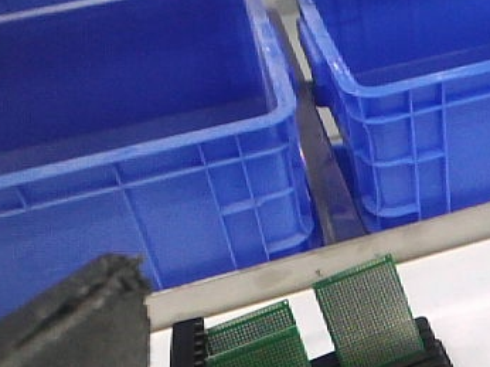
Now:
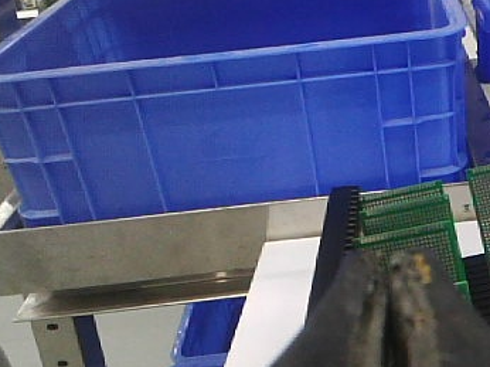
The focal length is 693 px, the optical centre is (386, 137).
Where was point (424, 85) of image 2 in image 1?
[259, 168]
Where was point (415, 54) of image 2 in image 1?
[246, 145]
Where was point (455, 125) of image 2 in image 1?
[297, 196]
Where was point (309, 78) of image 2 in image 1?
[133, 182]
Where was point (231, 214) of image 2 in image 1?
hidden
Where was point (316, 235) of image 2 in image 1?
[165, 325]
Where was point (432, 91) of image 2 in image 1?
[269, 172]
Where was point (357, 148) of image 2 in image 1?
[197, 236]
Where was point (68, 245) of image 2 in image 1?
out of view
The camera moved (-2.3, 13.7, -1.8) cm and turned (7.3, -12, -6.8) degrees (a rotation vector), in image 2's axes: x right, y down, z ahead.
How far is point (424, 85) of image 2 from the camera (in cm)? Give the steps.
Same point in image 1: (259, 168)
Lens distortion: small
Without the rotation = (259, 168) rotated by (-7.3, 12, 6.8) degrees = (397, 250)
Parallax in y = 250 - 85 = 165 px
Pixels from centre = 250 - 137 = 113 px
Depth = (focal length · move down - pixels from centre · move ahead) / parallax = (693 · 13.7 - 113 · (-1.8)) / 165 = (9494.1 - (-203.4)) / 165 = 9697.5 / 165 = 58.8 cm
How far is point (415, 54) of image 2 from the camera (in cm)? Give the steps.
Same point in image 1: (246, 145)
Lens distortion: small
Without the rotation = (246, 145) rotated by (-7.3, 12, 6.8) degrees = (387, 225)
Parallax in y = 225 - 54 = 171 px
Pixels from centre = 225 - 137 = 88 px
Depth = (focal length · move down - pixels from centre · move ahead) / parallax = (693 · 13.7 - 88 · (-1.8)) / 171 = (9494.1 - (-158.4)) / 171 = 9652.5 / 171 = 56.4 cm
